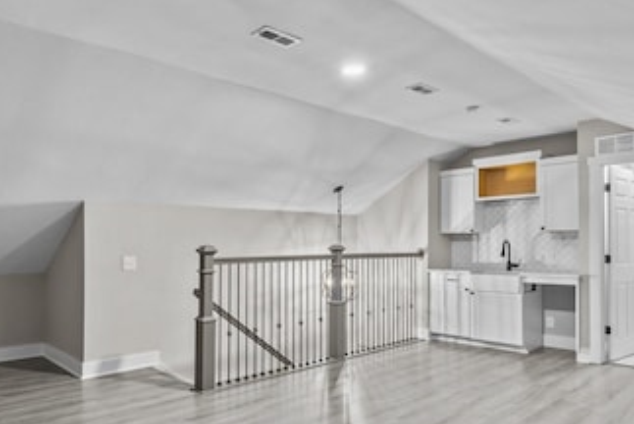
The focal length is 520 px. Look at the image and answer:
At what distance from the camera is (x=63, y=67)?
3.67 m

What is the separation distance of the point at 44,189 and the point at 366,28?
3.19 metres

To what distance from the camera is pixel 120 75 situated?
13.1ft

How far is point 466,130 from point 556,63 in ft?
12.3

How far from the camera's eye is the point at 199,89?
4537mm

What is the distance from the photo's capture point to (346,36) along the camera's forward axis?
367 centimetres

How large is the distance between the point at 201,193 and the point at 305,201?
72.0 inches

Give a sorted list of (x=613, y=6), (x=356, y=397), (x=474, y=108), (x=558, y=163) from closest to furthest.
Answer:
(x=613, y=6) < (x=356, y=397) < (x=474, y=108) < (x=558, y=163)

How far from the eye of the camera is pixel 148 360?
5425mm

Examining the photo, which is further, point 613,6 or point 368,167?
point 368,167

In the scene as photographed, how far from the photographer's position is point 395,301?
7.33 meters

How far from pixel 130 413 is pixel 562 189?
548 centimetres

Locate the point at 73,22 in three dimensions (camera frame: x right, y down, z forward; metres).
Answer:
(-1.59, -1.22, 3.26)

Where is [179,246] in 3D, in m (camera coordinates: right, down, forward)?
(-1.66, 0.42, 6.03)

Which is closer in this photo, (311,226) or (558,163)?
(558,163)

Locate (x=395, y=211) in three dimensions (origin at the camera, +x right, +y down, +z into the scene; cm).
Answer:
(116, 1, 819)

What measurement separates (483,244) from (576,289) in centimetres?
137

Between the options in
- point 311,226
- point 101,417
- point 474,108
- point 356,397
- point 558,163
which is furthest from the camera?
point 311,226

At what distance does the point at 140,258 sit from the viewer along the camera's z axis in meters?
5.44

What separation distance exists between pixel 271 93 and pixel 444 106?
180cm

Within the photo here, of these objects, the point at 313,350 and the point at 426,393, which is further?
the point at 313,350

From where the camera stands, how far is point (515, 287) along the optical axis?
6559mm

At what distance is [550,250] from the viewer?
23.1 feet
